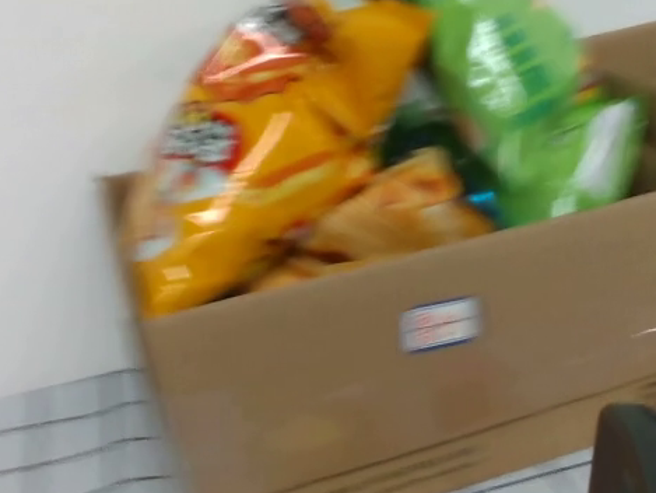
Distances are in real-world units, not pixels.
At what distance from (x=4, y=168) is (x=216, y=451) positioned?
25.7 cm

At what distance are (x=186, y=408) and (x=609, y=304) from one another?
224mm

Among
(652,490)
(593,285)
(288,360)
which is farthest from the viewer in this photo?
(593,285)

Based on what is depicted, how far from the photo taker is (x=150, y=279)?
413 millimetres

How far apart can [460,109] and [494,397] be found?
0.500 ft

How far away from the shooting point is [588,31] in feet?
2.077

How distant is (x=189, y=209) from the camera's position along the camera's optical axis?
16.45 inches

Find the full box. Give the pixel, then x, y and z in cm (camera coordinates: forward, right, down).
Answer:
(444,366), at (42.8, 5.9, 6.1)

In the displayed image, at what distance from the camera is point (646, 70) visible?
62.5 cm

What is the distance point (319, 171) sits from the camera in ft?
1.450

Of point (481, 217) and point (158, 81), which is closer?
point (481, 217)

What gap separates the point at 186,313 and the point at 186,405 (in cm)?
4.8

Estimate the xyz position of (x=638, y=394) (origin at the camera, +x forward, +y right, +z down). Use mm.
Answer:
(484, 177, 84)

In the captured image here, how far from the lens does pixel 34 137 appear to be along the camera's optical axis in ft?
1.784

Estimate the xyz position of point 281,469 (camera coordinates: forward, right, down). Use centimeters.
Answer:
(42.4, -2.3, 11.2)

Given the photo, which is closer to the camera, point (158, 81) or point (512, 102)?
point (512, 102)

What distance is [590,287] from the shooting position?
43.7cm

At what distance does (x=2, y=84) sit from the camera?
0.526 m
